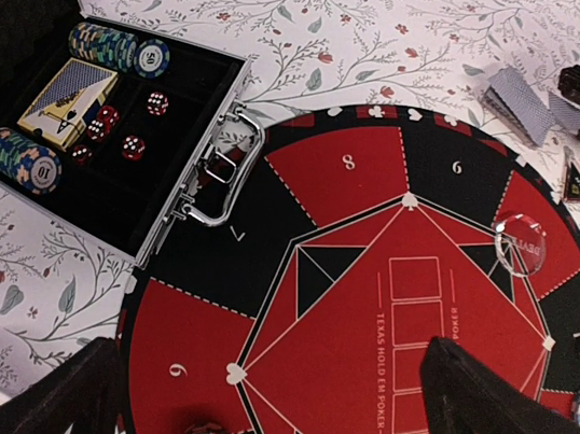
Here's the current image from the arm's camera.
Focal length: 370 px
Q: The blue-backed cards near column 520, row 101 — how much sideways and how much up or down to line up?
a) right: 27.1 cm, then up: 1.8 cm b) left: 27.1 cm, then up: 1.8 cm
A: a
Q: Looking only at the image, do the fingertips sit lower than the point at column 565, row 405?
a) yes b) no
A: b
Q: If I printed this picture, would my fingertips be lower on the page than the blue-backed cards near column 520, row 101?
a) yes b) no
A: a
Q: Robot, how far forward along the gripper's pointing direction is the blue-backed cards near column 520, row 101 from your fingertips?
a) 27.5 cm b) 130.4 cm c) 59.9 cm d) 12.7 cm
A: a
